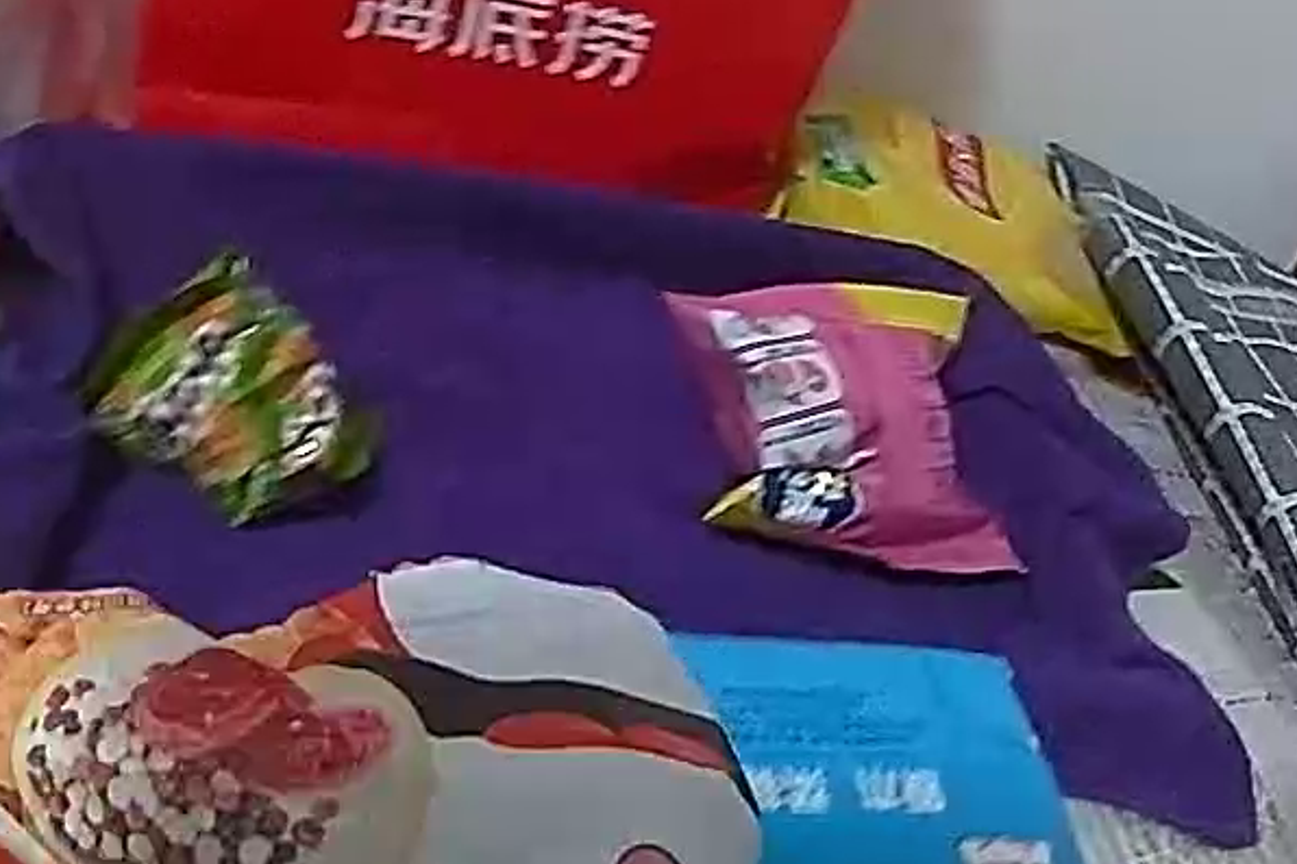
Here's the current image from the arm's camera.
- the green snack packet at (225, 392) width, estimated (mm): 50
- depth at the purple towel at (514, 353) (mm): 426
